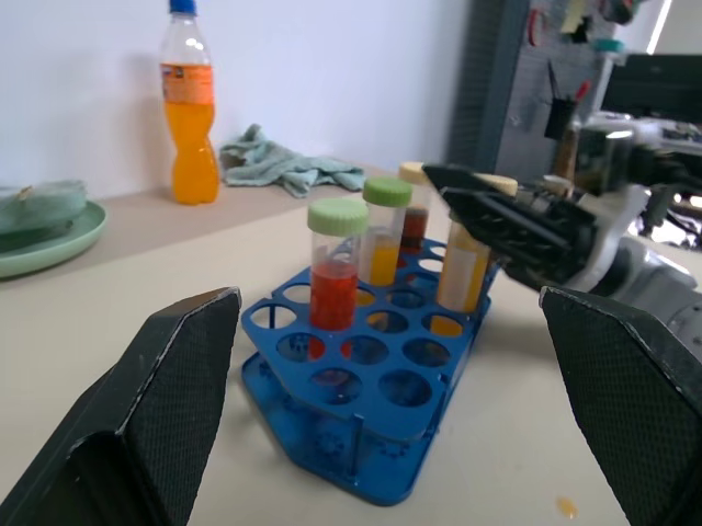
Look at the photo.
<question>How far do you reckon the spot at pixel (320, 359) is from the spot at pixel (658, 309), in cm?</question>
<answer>Approx. 21.5 centimetres.</answer>
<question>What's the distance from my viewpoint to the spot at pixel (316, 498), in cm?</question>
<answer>Approx. 20.5 centimetres.</answer>
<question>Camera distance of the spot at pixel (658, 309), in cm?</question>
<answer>Approx. 26.8 centimetres.</answer>
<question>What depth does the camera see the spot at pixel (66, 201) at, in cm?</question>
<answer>Approx. 39.0 centimetres.</answer>
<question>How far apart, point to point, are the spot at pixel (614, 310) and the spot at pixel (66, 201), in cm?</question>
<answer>Approx. 44.4 centimetres.</answer>
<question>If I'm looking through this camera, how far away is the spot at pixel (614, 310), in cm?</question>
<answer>Approx. 7.8 centimetres.</answer>
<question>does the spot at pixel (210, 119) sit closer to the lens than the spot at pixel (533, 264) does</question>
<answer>No.</answer>
